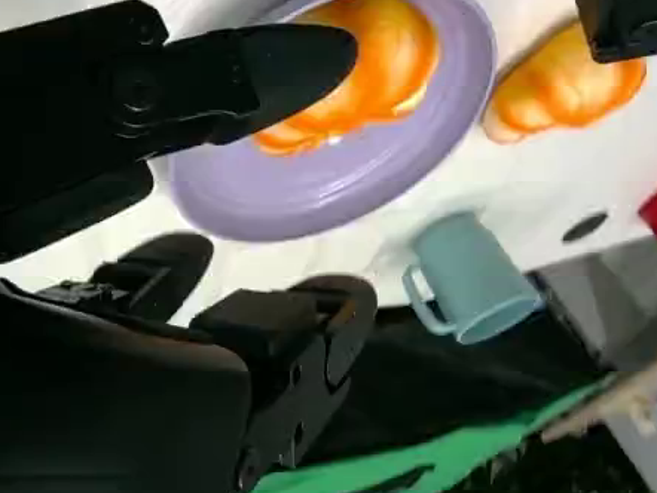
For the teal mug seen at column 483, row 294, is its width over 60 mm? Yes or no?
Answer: Yes.
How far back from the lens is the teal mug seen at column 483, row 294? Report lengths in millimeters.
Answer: Roughly 476 mm.
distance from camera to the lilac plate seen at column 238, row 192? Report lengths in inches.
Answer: Roughly 14.3 in.
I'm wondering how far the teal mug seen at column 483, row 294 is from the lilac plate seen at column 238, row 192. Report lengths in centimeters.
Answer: Roughly 23.9 cm.
